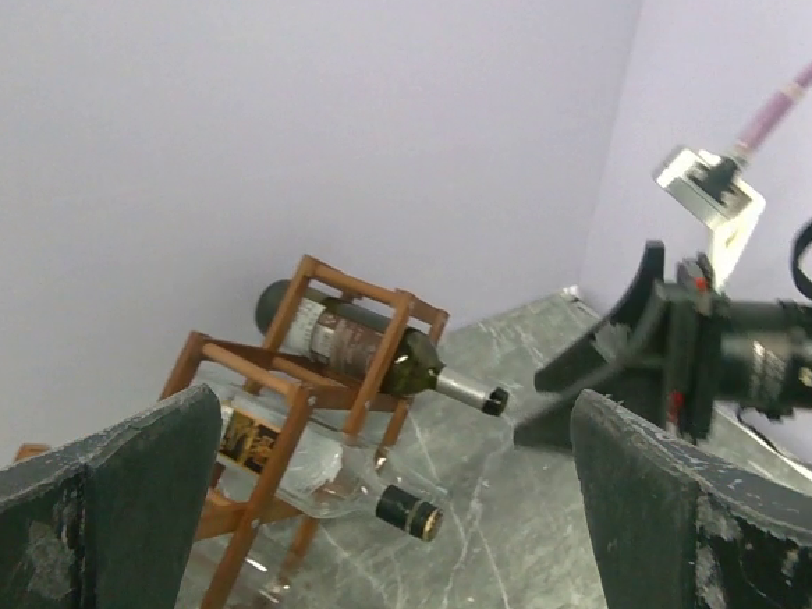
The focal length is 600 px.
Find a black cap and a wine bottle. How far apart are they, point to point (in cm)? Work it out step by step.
Black cap: pixel (410, 513), depth ≈ 47.8 cm
Wine bottle: pixel (336, 329), depth ≈ 62.6 cm
Gap in the image plane ≈ 16.5 cm
Depth gap = 62.6 − 47.8 = 14.8 cm
Straight-line distance = √(gap in the image plane² + depth gap²) = √(16.5² + 14.8²) = 22.2 cm
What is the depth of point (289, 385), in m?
0.484
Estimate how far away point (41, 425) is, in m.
0.644
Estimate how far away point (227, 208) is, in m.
0.635
